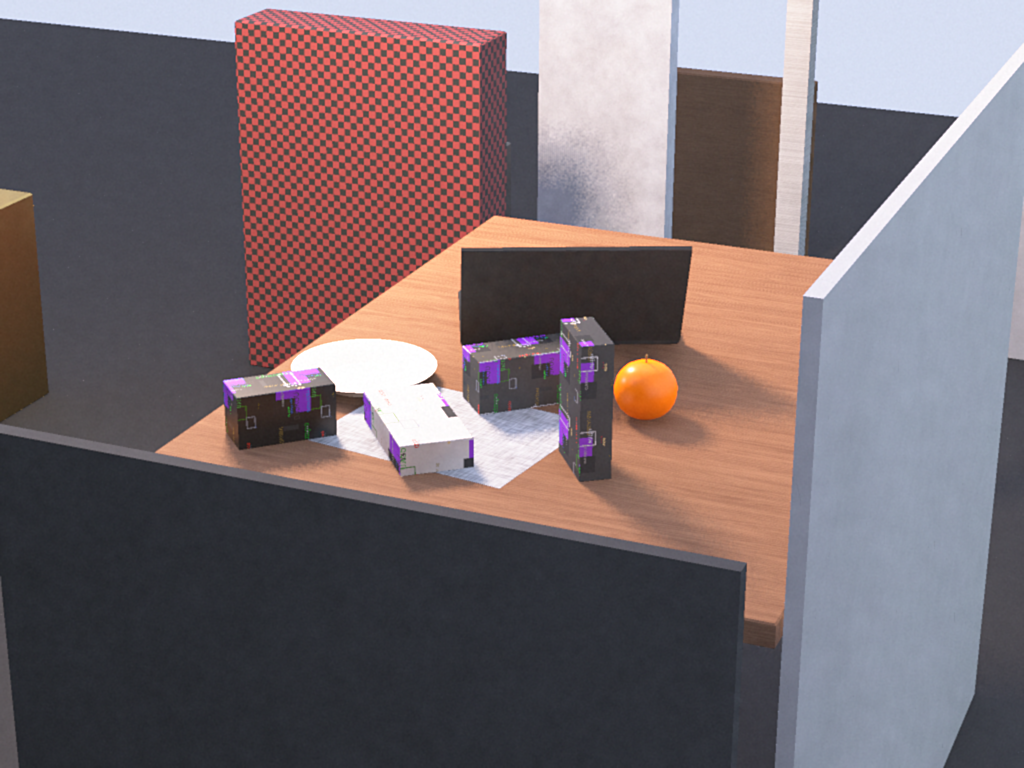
[request] closest to cam between the spot at pixel <257, 494> and the plate located at <368, 364>?
[reply] spot at pixel <257, 494>
[request] Which is the more faraway one, the spot at pixel <445, 558> or the spot at pixel <661, 416>?
[reply] spot at pixel <661, 416>
[request] Distance from the spot at pixel <445, 558> to the spot at pixel <661, 416> (feet)?
[reply] 2.2
[request] For this image, determine the depth of the box located at <512, 374>. (Unit: feet)
[reply] 8.7
[request] Depth difference? the spot at pixel <339, 311> vs. the spot at pixel <475, 745>. (Unit: feet)
[reply] 8.1
[request] Tell me if the spot at pixel <577, 87> is beyond 31 feet from the camera.
[reply] No.
[request] the depth at the spot at pixel <844, 422> (feet)?
[reply] 7.1
